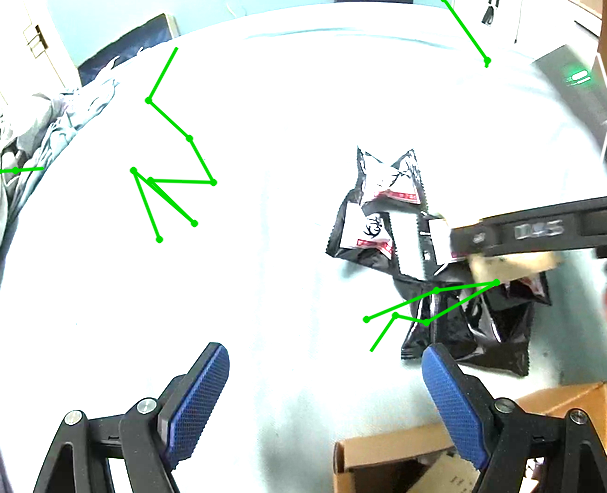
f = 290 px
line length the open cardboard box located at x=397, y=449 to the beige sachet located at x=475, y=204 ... 7.1 in
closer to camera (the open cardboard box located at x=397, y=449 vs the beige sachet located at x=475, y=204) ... the open cardboard box
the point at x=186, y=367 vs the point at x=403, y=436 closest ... the point at x=403, y=436
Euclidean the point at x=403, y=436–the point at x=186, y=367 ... 6.2 in
